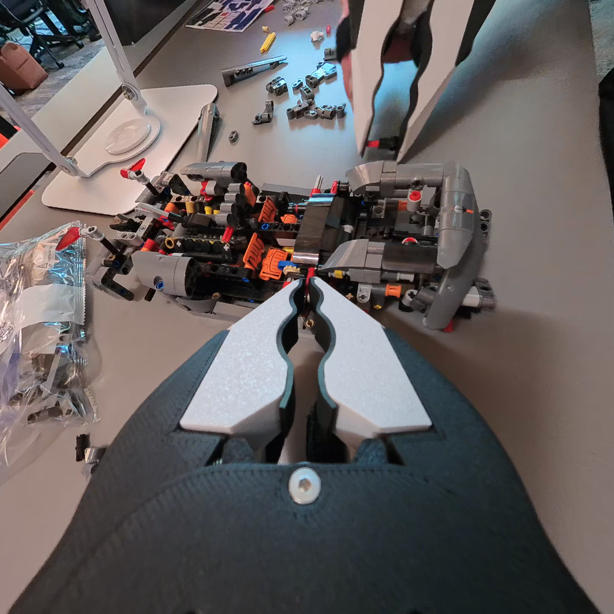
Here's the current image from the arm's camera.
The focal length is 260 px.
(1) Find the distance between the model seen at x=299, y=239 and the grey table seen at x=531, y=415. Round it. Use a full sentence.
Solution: A straight line from the model seen at x=299, y=239 to the grey table seen at x=531, y=415 would be 6 in long.
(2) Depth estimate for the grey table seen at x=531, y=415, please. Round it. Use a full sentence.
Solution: Looking through the camera, the grey table seen at x=531, y=415 is about 5 in away.
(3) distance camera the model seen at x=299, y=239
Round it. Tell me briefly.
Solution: The depth of the model seen at x=299, y=239 is 6 in.
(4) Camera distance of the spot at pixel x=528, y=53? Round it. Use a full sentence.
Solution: By my estimate, the spot at pixel x=528, y=53 is 10 in from the camera.
